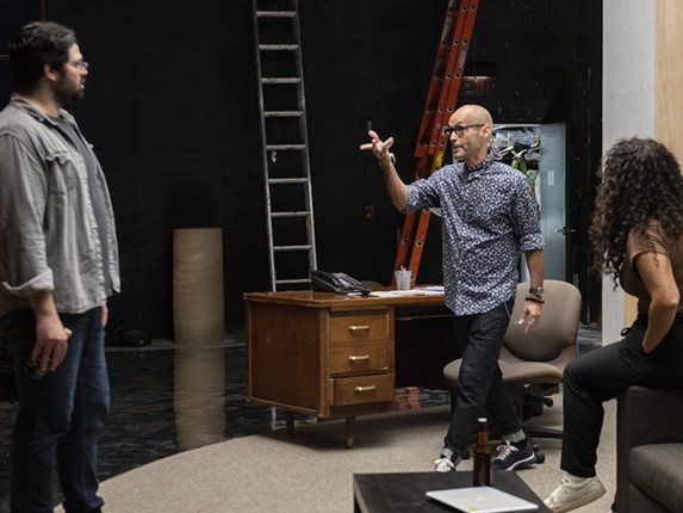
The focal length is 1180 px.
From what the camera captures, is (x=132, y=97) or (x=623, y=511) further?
(x=132, y=97)

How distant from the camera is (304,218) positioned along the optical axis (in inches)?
418

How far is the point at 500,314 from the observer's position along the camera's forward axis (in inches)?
196

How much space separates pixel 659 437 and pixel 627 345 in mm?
321

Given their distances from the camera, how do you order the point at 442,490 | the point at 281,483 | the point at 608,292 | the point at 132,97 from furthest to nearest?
the point at 132,97, the point at 608,292, the point at 281,483, the point at 442,490

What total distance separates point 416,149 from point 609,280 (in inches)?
155

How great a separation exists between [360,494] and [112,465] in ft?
7.94

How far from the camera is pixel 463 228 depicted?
16.6ft

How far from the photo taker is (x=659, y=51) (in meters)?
5.38

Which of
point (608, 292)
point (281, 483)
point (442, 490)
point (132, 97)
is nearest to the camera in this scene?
point (442, 490)

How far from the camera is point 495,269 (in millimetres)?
4996

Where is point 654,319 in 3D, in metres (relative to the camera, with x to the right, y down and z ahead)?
(0.97, 0.19, 3.62)

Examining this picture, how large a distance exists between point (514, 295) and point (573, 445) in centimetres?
122

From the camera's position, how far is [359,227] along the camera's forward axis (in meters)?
10.8

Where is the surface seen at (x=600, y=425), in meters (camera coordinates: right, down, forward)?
(0.87, 0.56, 3.92)

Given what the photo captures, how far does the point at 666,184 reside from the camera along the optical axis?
369 centimetres

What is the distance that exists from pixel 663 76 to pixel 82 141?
281 centimetres

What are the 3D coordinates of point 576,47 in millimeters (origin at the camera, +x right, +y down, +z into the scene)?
(2213, -1971, 11059)

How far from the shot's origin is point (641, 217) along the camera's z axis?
366 centimetres

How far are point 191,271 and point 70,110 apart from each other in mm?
1717

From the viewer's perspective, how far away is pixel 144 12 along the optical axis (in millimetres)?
10396

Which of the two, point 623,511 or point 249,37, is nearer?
point 623,511

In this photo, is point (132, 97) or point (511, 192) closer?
point (511, 192)
